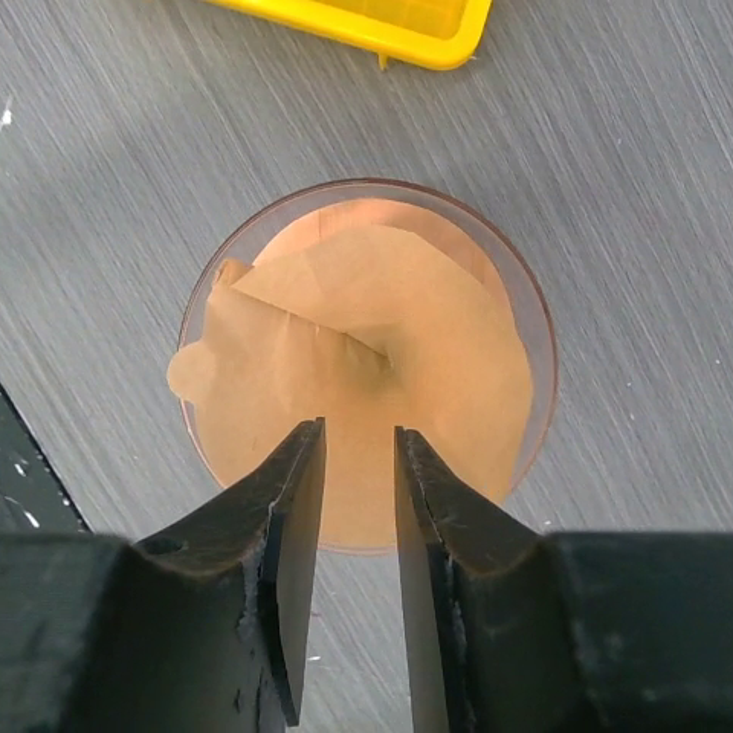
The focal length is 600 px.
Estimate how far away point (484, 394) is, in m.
0.166
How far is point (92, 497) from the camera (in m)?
0.420
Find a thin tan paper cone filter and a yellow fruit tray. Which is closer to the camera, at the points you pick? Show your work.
Thin tan paper cone filter: at (373, 329), depth ≈ 16.2 cm
Yellow fruit tray: at (387, 26), depth ≈ 30.7 cm
Comparison: 16.2 < 30.7
Closer: thin tan paper cone filter
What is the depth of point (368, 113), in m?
0.372
